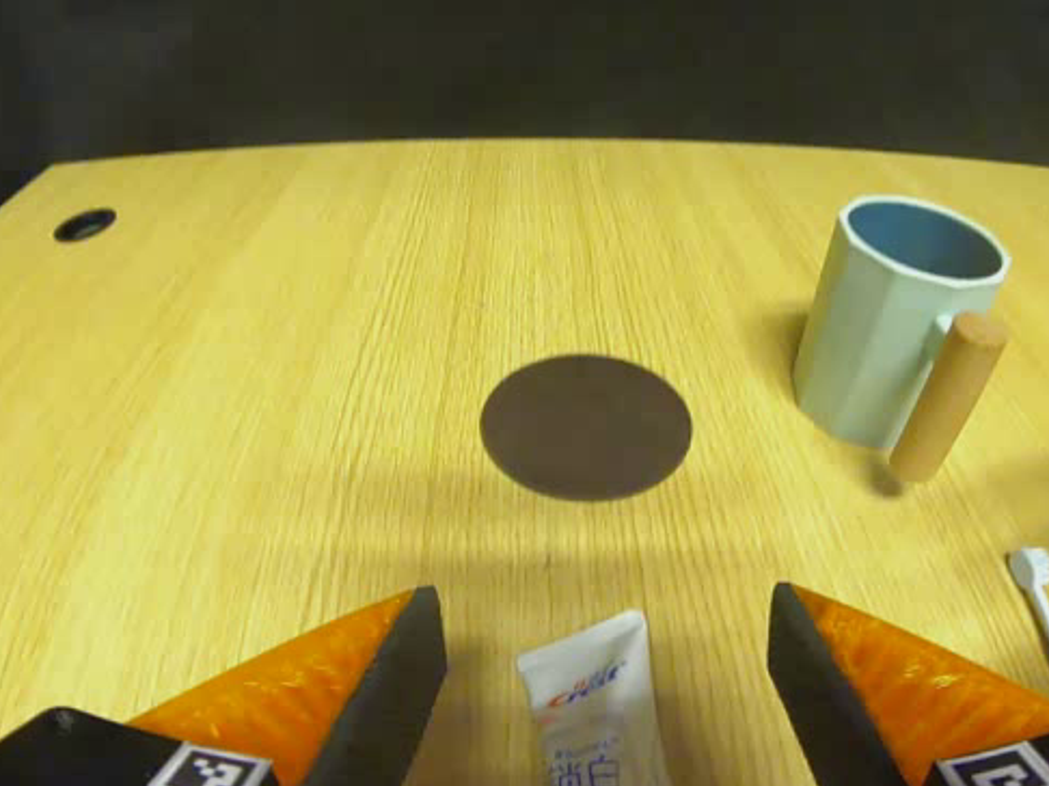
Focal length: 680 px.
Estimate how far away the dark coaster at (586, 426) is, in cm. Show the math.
True size ≈ 8.0 cm
Edges: (480, 428), (691, 428)
Size in pixels = 691 - 480 = 211 px
Distance = focal length × true size / size in pixels = 680 × 8.0 / 211 = 25.8 cm
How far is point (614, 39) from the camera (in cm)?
41.4
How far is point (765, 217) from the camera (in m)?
0.393
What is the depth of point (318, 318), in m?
0.291
